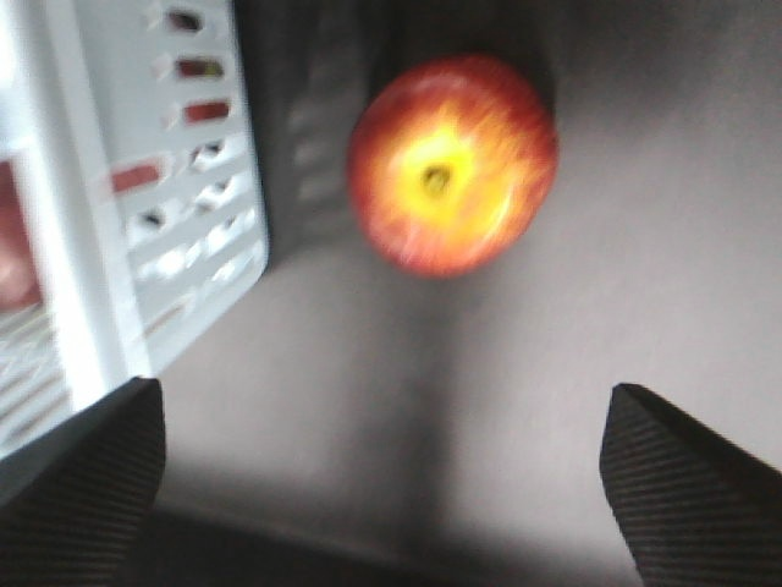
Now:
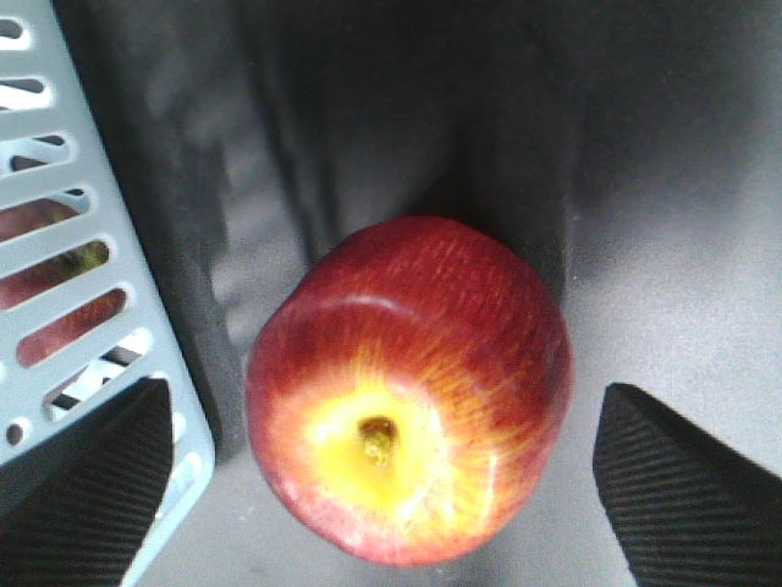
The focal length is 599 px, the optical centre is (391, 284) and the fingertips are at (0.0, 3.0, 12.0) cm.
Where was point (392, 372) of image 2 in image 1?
[462, 119]
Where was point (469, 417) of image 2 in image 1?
[505, 148]
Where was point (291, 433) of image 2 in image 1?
[388, 160]
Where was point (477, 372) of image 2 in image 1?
[513, 122]
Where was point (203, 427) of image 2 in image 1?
[265, 229]
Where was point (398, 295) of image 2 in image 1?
[470, 76]
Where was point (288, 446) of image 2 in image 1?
[384, 170]
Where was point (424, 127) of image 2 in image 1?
[474, 1]
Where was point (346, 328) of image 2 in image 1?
[435, 93]
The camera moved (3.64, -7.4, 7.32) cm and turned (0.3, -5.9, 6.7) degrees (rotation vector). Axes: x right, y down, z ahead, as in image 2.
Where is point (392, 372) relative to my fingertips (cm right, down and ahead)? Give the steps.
In image 1: (462, 119)
Lens distortion: small
Without the rotation = (462, 119) rotated by (-0.3, 5.9, -6.7) degrees = (505, 109)
Shift in y = 109 − 372 = -263 px
Pixels from centre = 109 − 284 = -175 px
Depth = (focal length × move down − pixels from centre × move ahead) / shift = (599 × (-7.4) − (-175) × 7.32) / (-263) = (-4432.6 − (-1281)) / (-263) = -3151.6 / (-263) = 12.0 cm
Right of the camera = (x − centre x) × depth / focal length = (392 − 391) × 12.0 / 599 = 0.0 cm
Down from the camera = (y − centre y) × depth / focal length = (372 − 284) × 12.0 / 599 = 1.8 cm
Offset = (right, down, depth) − fingertips = (0.0, 1.8, 12.0) − (0.0, 3.0, 12.0) = (0.0, -1.2, 0.0) cm
Would the fingertips close on that exact spot? maybe
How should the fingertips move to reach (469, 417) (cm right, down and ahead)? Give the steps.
In image 1: (505, 148)
Lens distortion: small
Without the rotation = (505, 148) rotated by (-0.3, 5.9, -6.7) degrees = (553, 132)
Shift in y = 132 − 417 = -285 px
Pixels from centre = 132 − 284 = -152 px
Depth = (focal length × move down − pixels from centre × move ahead) / shift = (599 × (-7.4) − (-152) × 7.32) / (-285) = (-4432.6 − (-1112.64)) / (-285) = -3319.96 / (-285) = 11.6 cm
Right of the camera = (x − centre x) × depth / focal length = (469 − 391) × 11.6 / 599 = 1.5 cm
Down from the camera = (y − centre y) × depth / focal length = (417 − 284) × 11.6 / 599 = 2.6 cm
Offset = (right, down, depth) − fingertips = (1.5, 2.6, 11.6) − (0.0, 3.0, 12.0) = (1.5, -0.4, -0.4) cm
Would the fingertips close on that exact spot? yes
